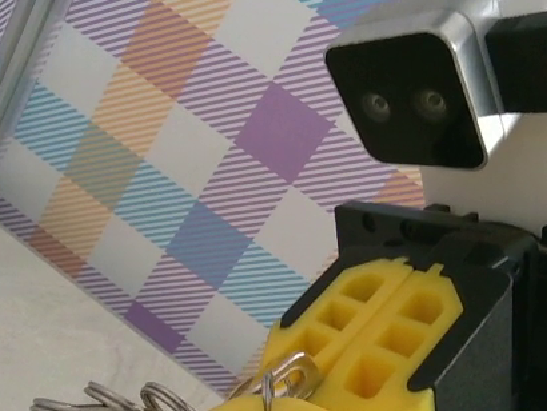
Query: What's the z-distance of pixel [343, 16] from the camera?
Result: approx. 58.4 cm
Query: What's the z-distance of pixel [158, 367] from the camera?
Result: approx. 61.7 cm
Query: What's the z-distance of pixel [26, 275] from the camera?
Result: approx. 61.5 cm
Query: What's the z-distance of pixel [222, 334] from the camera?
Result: approx. 70.3 cm
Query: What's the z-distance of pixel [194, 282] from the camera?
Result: approx. 69.7 cm
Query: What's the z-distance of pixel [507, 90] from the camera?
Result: approx. 13.2 cm
